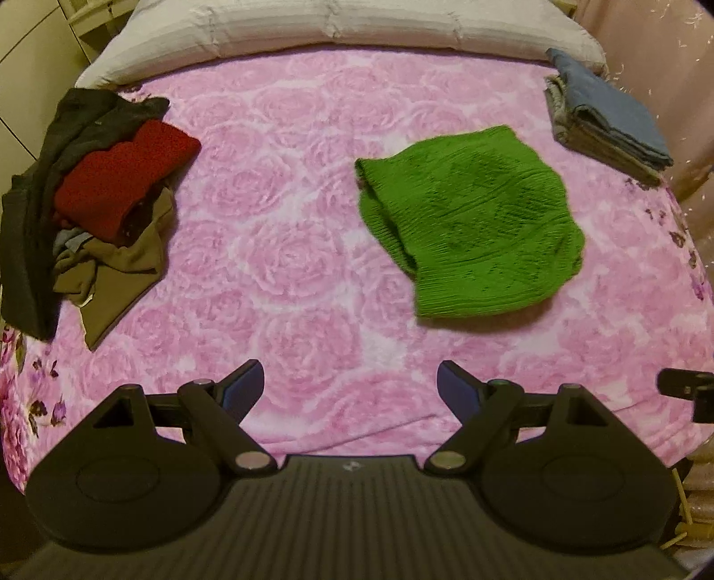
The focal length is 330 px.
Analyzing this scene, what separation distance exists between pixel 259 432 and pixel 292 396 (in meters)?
0.058

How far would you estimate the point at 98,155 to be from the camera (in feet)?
1.263

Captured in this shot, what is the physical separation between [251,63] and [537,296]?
2.366 ft

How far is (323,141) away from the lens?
1.692 ft

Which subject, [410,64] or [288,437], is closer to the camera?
[288,437]

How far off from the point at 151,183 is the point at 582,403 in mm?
525

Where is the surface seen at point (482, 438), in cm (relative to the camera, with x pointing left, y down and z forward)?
(-3.1, 3.5, 6.9)

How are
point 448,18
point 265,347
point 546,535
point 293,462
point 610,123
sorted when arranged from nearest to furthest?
point 546,535 < point 293,462 < point 265,347 < point 610,123 < point 448,18

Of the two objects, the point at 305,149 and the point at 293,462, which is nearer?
the point at 293,462

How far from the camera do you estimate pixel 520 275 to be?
0.364 meters

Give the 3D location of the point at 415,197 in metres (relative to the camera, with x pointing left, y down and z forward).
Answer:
(-0.083, -0.116, 0.414)

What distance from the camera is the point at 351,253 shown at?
445mm

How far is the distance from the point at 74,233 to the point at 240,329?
31.7 centimetres

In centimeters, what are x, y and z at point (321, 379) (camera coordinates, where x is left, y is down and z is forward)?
(3.4, 10.5, 38.1)

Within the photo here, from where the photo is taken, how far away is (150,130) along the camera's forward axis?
46.6cm

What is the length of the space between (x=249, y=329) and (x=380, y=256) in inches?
7.67

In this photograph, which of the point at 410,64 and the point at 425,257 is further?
the point at 410,64

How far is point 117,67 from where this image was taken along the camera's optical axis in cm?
53.1

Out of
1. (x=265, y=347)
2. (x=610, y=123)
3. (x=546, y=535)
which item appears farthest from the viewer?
(x=610, y=123)

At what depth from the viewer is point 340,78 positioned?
580 millimetres

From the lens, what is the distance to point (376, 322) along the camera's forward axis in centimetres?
41.1

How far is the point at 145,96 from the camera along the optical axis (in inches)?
22.73

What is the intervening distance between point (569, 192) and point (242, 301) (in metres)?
0.566
